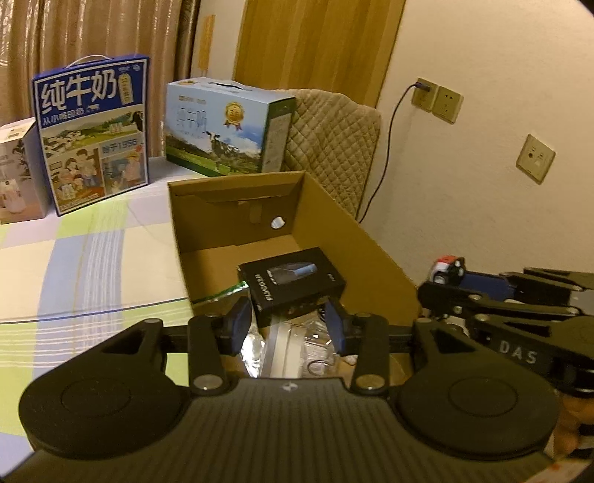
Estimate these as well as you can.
**Question:** depth from camera for the point at [401, 249]
I need it in inches. No need to be exact. Just the number.
**Answer:** 35

**Question:** I want the one farther from the camera, the point at [365, 364] or the point at [460, 141].
**Answer:** point at [460, 141]

**Question:** Which has the larger distance to the camera, the point at [125, 73] or the point at [330, 63]?
**Answer:** point at [330, 63]

**Question:** Find the depth of the point at [223, 209]. I need it in inches. No need to be exact. Just the number.
**Answer:** 16

**Question:** what is distance of the point at [443, 97] to the camera
I need it in inches. No need to be exact. Just the number.
**Answer:** 25

